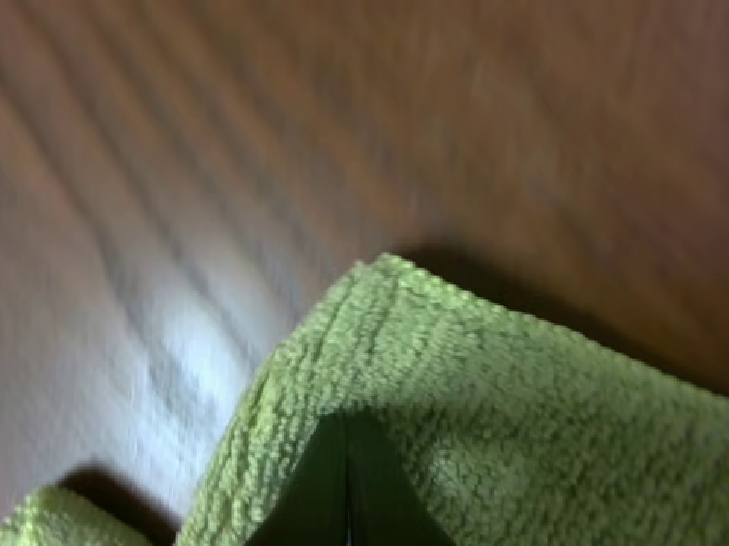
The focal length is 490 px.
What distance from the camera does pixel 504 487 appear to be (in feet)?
0.293

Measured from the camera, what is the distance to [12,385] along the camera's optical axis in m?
0.115

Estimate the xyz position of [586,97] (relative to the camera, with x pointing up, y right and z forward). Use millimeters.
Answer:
(32, 40, 90)

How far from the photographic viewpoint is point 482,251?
94 mm

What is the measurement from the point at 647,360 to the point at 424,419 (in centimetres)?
4.1

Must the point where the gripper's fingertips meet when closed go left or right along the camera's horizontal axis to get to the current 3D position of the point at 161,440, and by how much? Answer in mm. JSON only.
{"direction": "left", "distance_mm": 40}

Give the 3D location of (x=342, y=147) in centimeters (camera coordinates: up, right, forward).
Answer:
(2.5, -0.5, 9.8)

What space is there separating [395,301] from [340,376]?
0.018 meters

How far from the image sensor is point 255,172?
0.334 feet

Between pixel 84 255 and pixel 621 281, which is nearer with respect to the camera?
pixel 621 281

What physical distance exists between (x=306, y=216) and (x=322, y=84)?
27 millimetres

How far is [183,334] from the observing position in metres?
0.106

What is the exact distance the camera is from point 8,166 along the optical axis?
4.48 inches

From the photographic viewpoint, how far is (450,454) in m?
0.091

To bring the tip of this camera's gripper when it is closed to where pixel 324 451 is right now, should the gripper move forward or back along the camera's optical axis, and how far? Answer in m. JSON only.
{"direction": "back", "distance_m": 0.019}

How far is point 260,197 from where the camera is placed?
102mm

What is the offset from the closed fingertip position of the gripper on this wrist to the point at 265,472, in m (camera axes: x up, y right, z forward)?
(-0.005, -0.015, 0.002)

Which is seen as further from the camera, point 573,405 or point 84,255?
point 84,255

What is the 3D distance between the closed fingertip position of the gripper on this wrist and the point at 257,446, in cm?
1.7

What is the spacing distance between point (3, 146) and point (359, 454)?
111 millimetres

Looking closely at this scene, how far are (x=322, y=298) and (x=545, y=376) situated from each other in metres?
0.043

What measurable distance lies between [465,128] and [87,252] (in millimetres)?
87

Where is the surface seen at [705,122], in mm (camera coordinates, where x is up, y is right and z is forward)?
(26, 58, 86)

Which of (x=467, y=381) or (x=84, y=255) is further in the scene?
(x=84, y=255)

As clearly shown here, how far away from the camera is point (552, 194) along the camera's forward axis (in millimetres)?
91
